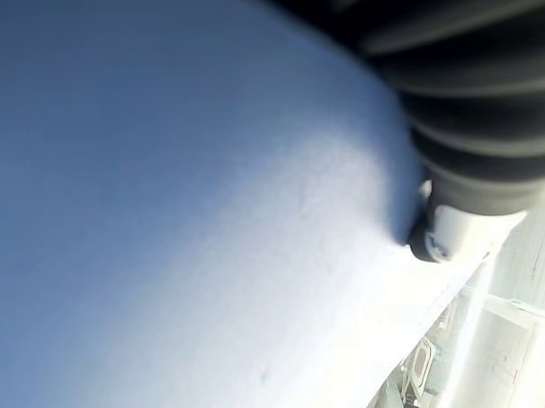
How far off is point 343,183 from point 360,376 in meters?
0.092

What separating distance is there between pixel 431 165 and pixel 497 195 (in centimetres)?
1.7

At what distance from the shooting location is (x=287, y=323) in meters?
0.076

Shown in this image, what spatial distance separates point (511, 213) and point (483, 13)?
0.170ft

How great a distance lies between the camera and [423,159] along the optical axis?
78 millimetres

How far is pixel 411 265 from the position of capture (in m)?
0.103

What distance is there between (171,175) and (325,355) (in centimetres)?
7.7

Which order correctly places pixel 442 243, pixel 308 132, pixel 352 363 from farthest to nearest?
pixel 352 363 > pixel 442 243 > pixel 308 132

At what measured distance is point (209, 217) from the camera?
0.178 feet

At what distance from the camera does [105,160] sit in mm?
43

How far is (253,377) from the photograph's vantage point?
0.247 feet

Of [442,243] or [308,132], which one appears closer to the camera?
[308,132]

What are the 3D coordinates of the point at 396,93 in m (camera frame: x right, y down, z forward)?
(0.030, -0.027, 0.070)

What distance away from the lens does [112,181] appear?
0.145 feet

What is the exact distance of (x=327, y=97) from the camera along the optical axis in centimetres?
6.0

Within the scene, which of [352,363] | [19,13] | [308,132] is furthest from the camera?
[352,363]

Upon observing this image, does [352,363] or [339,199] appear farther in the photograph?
[352,363]

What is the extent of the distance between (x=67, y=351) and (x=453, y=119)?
8.8cm

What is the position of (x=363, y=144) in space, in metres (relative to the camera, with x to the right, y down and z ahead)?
(0.023, -0.015, 0.070)

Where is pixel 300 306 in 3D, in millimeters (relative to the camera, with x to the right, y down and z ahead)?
(8, 28, 76)

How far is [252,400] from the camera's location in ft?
0.258

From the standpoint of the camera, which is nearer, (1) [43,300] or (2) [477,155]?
(1) [43,300]
